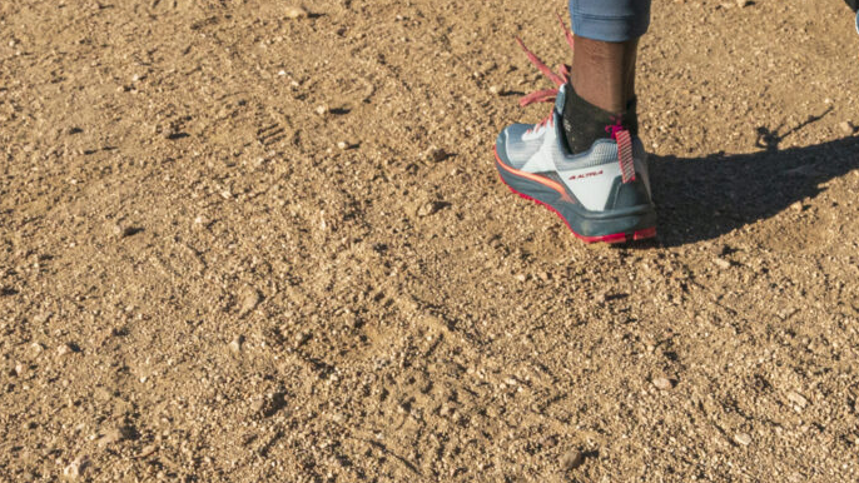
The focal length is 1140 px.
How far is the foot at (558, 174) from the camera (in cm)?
116.0
